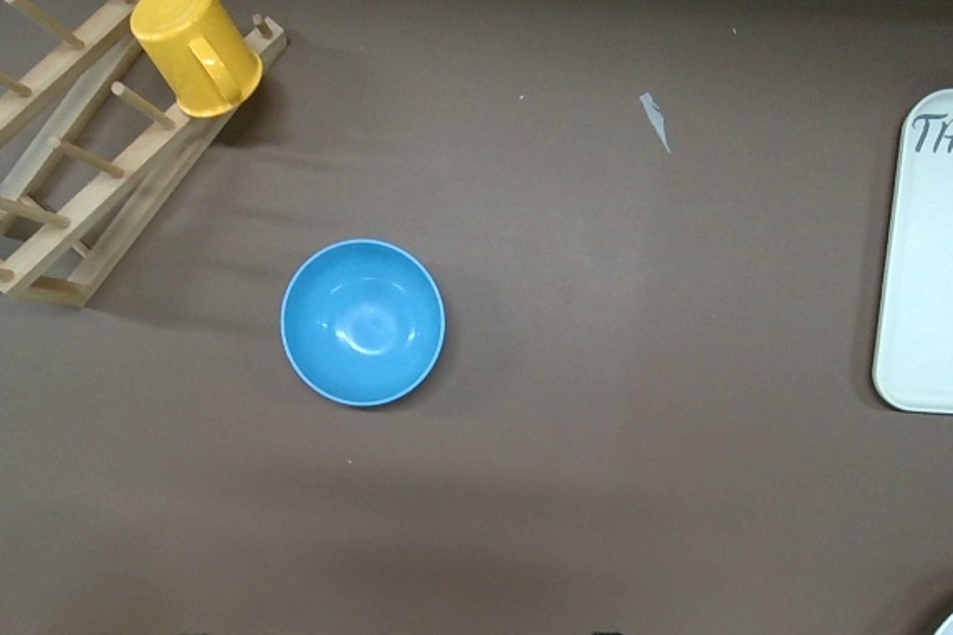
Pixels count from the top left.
### Drag the white plate at x=922, y=338 horizontally toward the nearest side edge of the frame. Which of its sides is at the front, right or left?
right

### Would cropping away the left half of the photo leave the yellow cup at x=191, y=37 in it?
no

